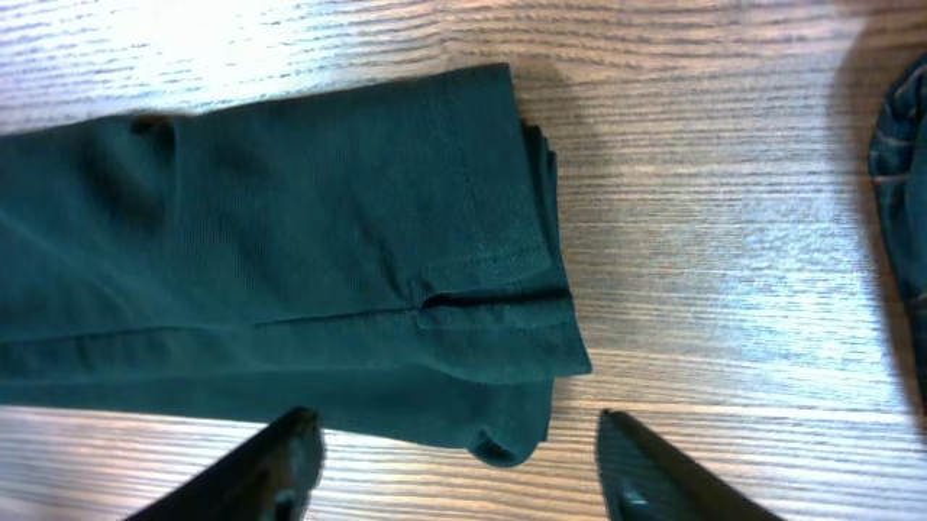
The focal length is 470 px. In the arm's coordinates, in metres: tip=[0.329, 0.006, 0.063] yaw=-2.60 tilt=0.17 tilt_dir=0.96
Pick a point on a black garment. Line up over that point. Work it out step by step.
Black garment: pixel (275, 255)
Going straight down, the gripper lands at: (489, 286)
Gap right in the image ≈ -0.071 m
Gap up in the image ≈ 0.003 m
Image right, in the arm's axes = (cos(yaw), sin(yaw)) = (cos(-2.60), sin(-2.60)) = (-0.857, -0.516)
Image up, in the arm's axes = (-sin(yaw), cos(yaw)) = (0.516, -0.857)
Move = gap right * image right + gap up * image up = -0.071 * (-0.857, -0.516) + 0.003 * (0.516, -0.857) = (0.062, 0.034) m
Target = tip + move = (0.329, 0.006) + (0.062, 0.034) = (0.391, 0.040) m
Length of the move = sqrt(0.062^2 + 0.034^2) = 0.071 m
Already lined up (within 0.02 m)? 0.071 >= 0.02, so no
